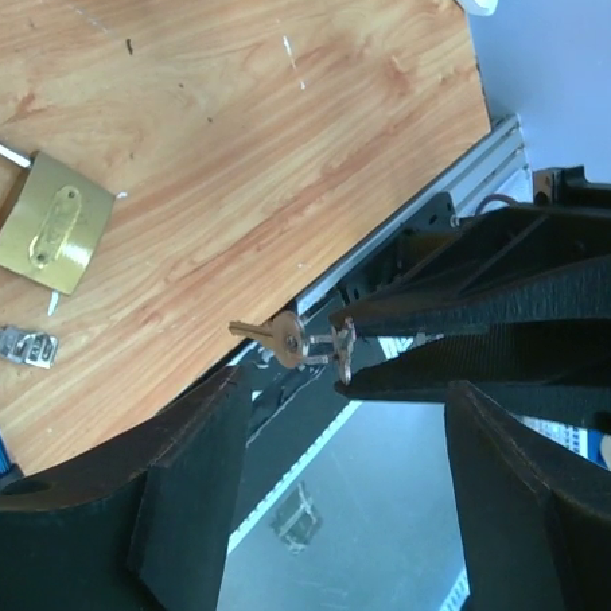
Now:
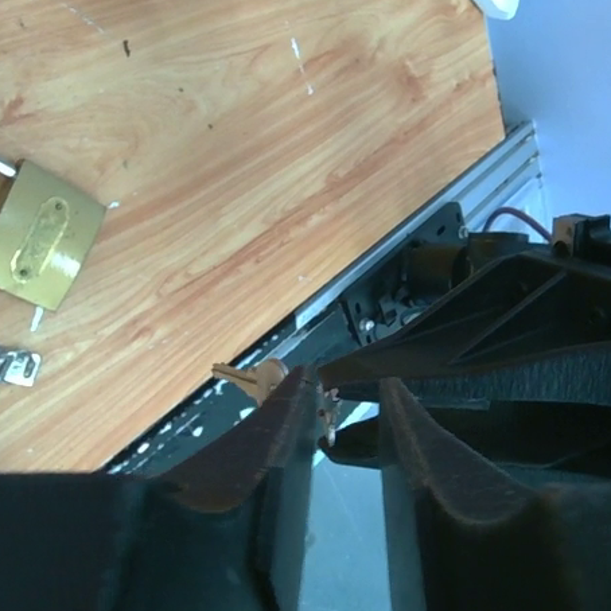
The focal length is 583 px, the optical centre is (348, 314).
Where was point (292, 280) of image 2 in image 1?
[292, 267]
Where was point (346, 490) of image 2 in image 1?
[352, 474]
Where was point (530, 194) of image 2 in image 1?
[518, 184]
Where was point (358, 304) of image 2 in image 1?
[356, 291]
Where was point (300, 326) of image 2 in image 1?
[302, 312]
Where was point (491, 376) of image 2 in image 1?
[485, 297]
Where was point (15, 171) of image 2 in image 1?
[30, 162]
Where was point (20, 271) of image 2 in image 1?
[38, 256]
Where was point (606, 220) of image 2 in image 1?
[580, 169]
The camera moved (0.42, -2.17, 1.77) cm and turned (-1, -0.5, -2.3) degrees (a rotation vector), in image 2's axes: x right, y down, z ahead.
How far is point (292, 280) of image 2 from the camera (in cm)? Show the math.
Same point in image 1: (292, 267)
Lens distortion: small
Without the rotation = (292, 267) rotated by (1, 0.5, 2.3) degrees = (299, 255)
Disparity in y = 255 − 280 = -25 px
Pixels from centre = 255 − 314 = -59 px
Depth = (focal length × move down − pixels from centre × move ahead) / disparity = (583 × (-2.17) − (-59) × 1.77) / (-25) = (-1265.11 − (-104.43)) / (-25) = -1160.68 / (-25) = 46.4 cm
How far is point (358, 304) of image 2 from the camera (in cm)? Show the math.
Same point in image 1: (356, 291)
Lens distortion: small
Without the rotation = (356, 291) rotated by (1, 0.5, 2.3) degrees = (362, 281)
Disparity in y = 281 − 304 = -23 px
Pixels from centre = 281 − 314 = -33 px
Depth = (focal length × move down − pixels from centre × move ahead) / disparity = (583 × (-2.17) − (-33) × 1.77) / (-23) = (-1265.11 − (-58.41)) / (-23) = -1206.7 / (-23) = 52.5 cm
